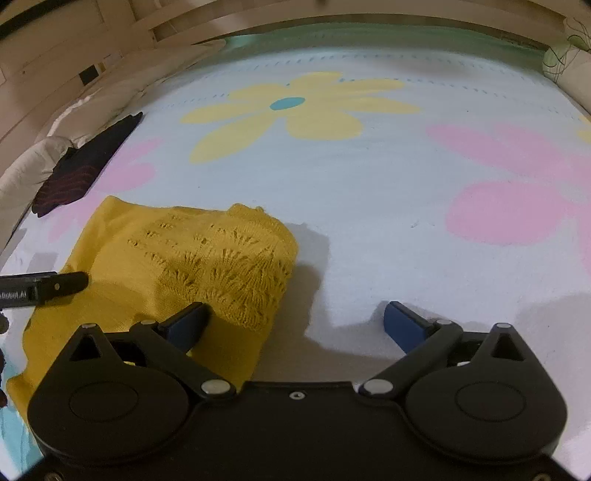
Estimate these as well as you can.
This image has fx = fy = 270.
[request] How far is the surface at (x=301, y=318) from me, looking through this camera? Roughly is fine. Write numbers in words.
[reply] One hundred fifty-two millimetres
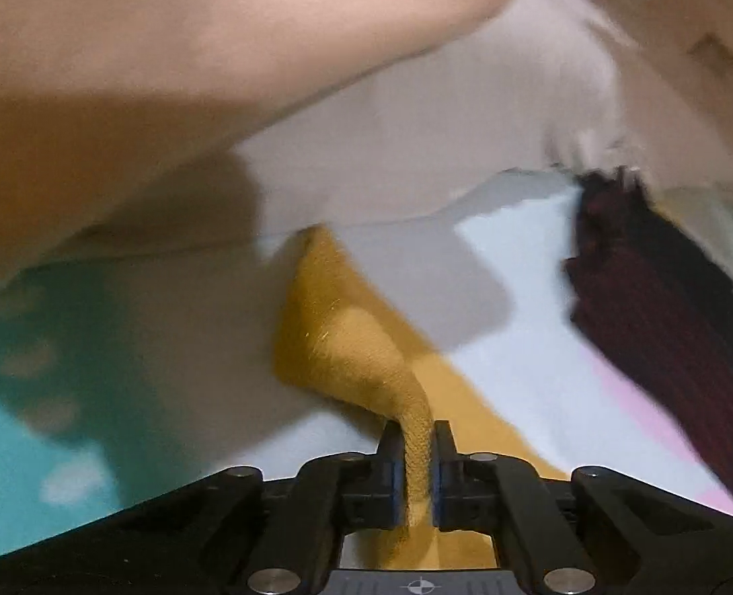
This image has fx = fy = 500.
[request] How far is the surface at (x=187, y=506) from me, looking through this camera? Roughly is fine. Write numbers in words.
[reply] Eighty-one millimetres
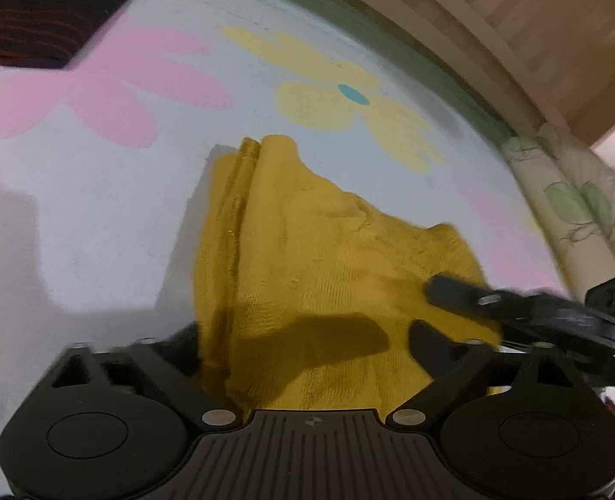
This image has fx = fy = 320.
[request] How far is the surface at (x=178, y=185) from me, looking through this camera? Roughly is fine. Write numbers in words.
[reply] One hundred sixty-five millimetres
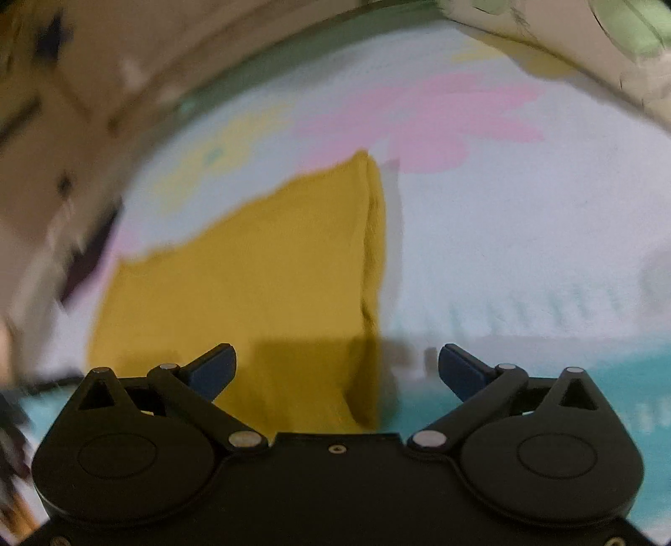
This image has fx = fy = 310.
[request] How far is the surface at (x=472, y=338) from me, looking through this camera? Roughly is fine. Write numbers in words.
[reply] One hundred fifty-three millimetres
